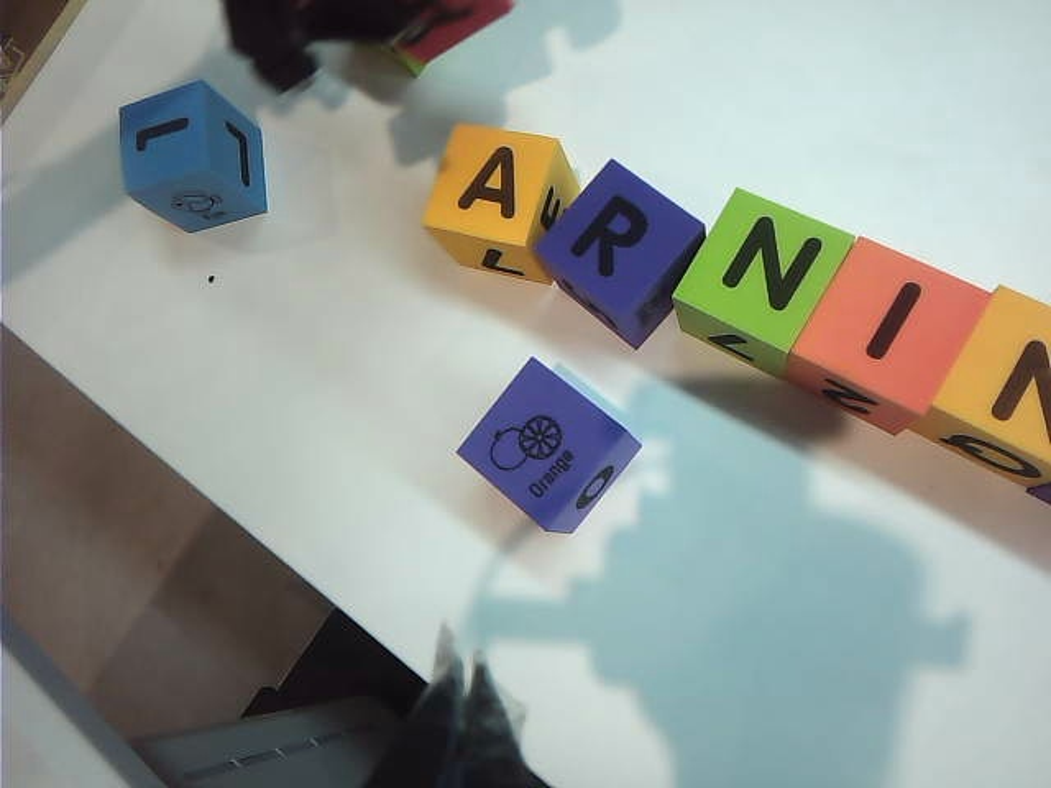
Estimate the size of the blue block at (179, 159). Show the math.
Actual span ≈ 7.6 cm
Endpoints: (123, 174), (262, 139)
Apparent span = √((262 − 123)² + (174 − 139)²) = 143 px
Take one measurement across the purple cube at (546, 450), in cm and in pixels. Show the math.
Actual span ≈ 5.1 cm
Endpoints: (509, 497), (587, 400)
Apparent span = √((587 − 509)² + (497 − 400)²) = 124 px
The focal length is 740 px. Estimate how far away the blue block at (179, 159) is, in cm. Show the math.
Depth = focal length × actual span / apparent span = 740 × 7.6 / 143 = 39.3 cm
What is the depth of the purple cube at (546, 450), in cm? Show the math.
Depth = focal length × actual span / apparent span = 740 × 5.1 / 124 = 30.4 cm
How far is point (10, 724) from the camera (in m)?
0.417
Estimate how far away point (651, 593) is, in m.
0.335
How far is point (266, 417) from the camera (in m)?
0.403
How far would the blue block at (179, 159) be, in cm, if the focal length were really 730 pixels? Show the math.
Depth = focal length × actual span / apparent span = 730 × 7.6 / 143 = 38.8 cm
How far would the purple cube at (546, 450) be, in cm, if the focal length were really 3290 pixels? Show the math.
Depth = focal length × actual span / apparent span = 3290 × 5.1 / 124 = 135.3 cm
